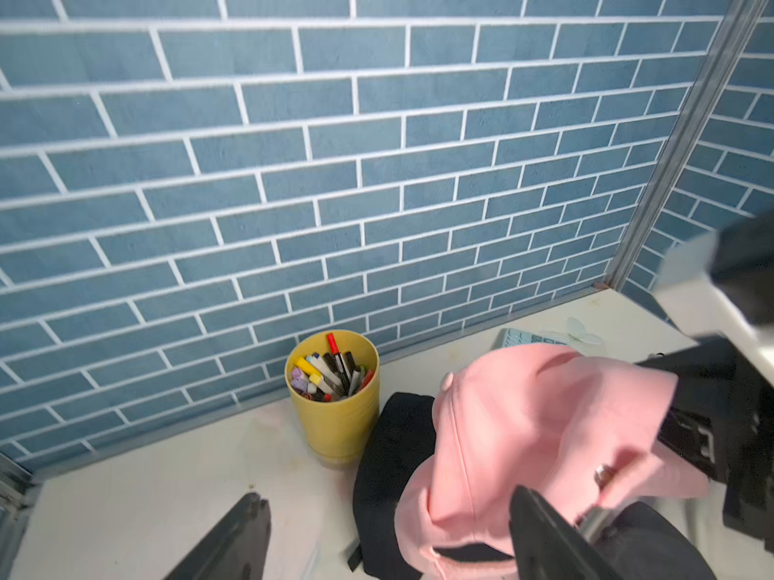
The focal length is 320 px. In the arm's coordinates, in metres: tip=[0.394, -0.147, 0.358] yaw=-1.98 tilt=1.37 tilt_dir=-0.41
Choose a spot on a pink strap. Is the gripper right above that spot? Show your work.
Pink strap: pixel (633, 464)
Where the gripper would land: below the picture
Gap right in the picture ≈ 0.115 m
Gap up in the picture ≈ 0.034 m
Picture right, in the arm's axes = (cos(yaw), sin(yaw)) = (cos(-1.98), sin(-1.98)) = (-0.398, -0.917)
Picture up, in the arm's axes = (-sin(yaw), cos(yaw)) = (0.917, -0.398)
Move = gap right · picture right + gap up · picture up = 0.115 · (-0.398, -0.917) + 0.034 · (0.917, -0.398) = (-0.015, -0.119) m
New position = tip + move = (0.394, -0.147) + (-0.015, -0.119) = (0.379, -0.266) m
Distance to move = √((-0.015)² + (-0.119)²) = 0.120 m
Lined up (within 0.02 m)? 0.120 ≥ 0.02, so no
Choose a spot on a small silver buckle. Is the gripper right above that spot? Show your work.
Small silver buckle: pixel (602, 471)
Where the gripper would land: below the picture
Gap right in the picture ≈ 0.100 m
Gap up in the picture ≈ 0.033 m
Picture right, in the arm's axes = (cos(yaw), sin(yaw)) = (cos(-1.98), sin(-1.98)) = (-0.398, -0.917)
Picture up, in the arm's axes = (-sin(yaw), cos(yaw)) = (0.917, -0.398)
Move = gap right · picture right + gap up · picture up = 0.100 · (-0.398, -0.917) + 0.033 · (0.917, -0.398) = (-0.010, -0.105) m
New position = tip + move = (0.394, -0.147) + (-0.010, -0.105) = (0.384, -0.252) m
Distance to move = √((-0.010)² + (-0.105)²) = 0.105 m
Lined up (within 0.02 m)? 0.105 ≥ 0.02, so no
